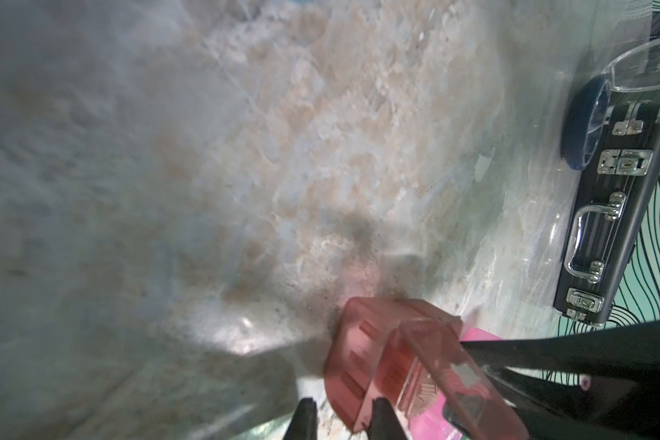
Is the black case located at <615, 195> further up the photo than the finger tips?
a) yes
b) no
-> a) yes
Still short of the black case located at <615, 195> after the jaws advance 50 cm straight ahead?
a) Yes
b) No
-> b) No
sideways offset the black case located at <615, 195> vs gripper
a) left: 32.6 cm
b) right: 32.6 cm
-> b) right: 32.6 cm
